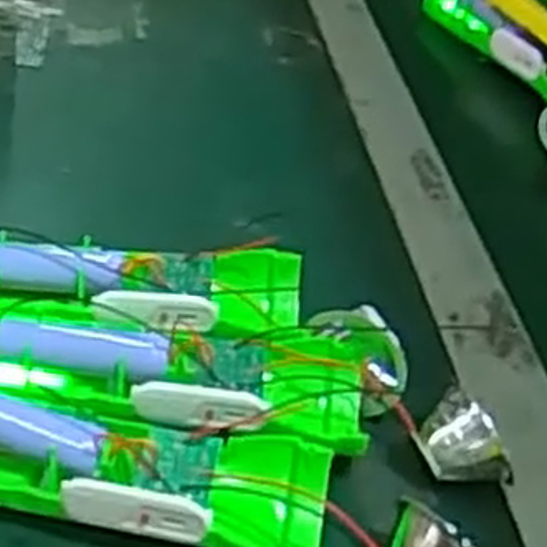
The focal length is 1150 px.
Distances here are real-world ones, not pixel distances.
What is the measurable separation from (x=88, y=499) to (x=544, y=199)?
1.267ft

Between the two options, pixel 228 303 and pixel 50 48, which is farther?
pixel 50 48

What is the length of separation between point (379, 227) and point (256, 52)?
16.5 centimetres

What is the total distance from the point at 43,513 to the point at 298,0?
458 mm

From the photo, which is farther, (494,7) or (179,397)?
(494,7)

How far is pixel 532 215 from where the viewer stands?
27.36 inches

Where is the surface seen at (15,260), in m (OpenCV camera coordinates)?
(-0.105, -0.005, 0.467)

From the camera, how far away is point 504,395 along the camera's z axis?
49.9 cm

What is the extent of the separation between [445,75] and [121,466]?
47.3cm

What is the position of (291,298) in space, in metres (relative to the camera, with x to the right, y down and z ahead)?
(0.007, 0.010, 0.487)

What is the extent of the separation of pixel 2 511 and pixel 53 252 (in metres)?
0.112

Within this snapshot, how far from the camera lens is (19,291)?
1.530ft

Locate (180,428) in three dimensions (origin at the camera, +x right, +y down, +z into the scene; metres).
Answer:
(-0.034, 0.055, 0.424)

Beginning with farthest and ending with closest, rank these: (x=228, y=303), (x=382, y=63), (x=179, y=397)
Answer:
(x=382, y=63)
(x=228, y=303)
(x=179, y=397)

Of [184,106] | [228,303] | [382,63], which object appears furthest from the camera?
[382,63]

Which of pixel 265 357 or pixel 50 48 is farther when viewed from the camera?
pixel 50 48

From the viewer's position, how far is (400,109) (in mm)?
669

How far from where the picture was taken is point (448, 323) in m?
0.535

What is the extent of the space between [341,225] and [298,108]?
0.328ft

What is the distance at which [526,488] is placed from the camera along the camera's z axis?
0.454 metres

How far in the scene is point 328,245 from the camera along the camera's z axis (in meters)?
0.567

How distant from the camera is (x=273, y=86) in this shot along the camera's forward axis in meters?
0.666

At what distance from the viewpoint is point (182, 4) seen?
0.731 metres
